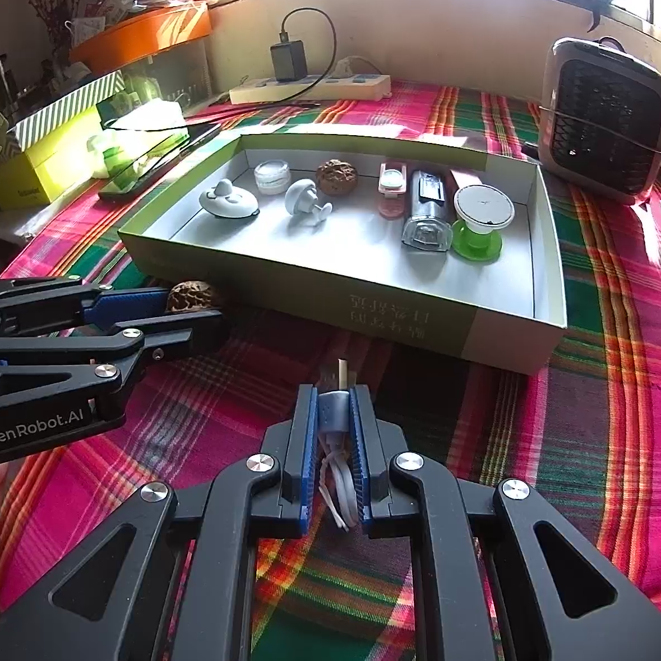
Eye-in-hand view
### Please check if the walnut at (336,179)'s width goes beyond 4.3 cm. (Y/N)
N

### What's the range from the camera to the walnut at (336,179)? Round it.
roughly 22 cm

